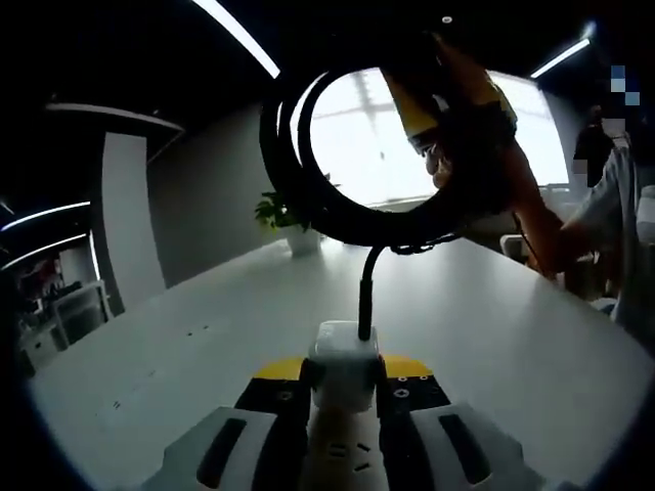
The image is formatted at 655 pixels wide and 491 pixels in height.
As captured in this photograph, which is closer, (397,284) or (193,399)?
(193,399)

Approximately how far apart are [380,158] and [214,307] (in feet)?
7.065

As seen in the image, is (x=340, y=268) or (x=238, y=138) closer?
(x=340, y=268)

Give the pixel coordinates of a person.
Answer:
[622, 194]

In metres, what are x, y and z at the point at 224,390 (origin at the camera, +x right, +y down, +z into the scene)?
(-0.117, 0.136, 0.171)

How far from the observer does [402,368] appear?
0.091m

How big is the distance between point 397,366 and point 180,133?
11.585 feet

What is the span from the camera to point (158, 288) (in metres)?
1.926

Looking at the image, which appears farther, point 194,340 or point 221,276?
point 221,276

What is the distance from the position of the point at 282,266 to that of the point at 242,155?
6.988ft

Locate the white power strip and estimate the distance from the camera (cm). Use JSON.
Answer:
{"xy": [344, 350], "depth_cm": 10.0}

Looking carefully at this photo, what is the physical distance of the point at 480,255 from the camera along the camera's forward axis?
0.429 metres

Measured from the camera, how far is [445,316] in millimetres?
240

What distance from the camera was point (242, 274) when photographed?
73.2 cm

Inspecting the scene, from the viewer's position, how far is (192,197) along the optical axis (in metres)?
2.362

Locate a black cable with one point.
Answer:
(364, 292)

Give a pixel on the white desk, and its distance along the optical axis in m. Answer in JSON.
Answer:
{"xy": [184, 348], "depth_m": 0.259}

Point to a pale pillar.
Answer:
(128, 215)

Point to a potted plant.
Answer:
(290,216)

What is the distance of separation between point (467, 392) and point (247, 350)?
0.252 m

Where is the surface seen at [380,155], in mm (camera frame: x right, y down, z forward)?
(445, -1082, 2080)

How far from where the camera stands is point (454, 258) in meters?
0.452

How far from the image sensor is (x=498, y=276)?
0.980 feet
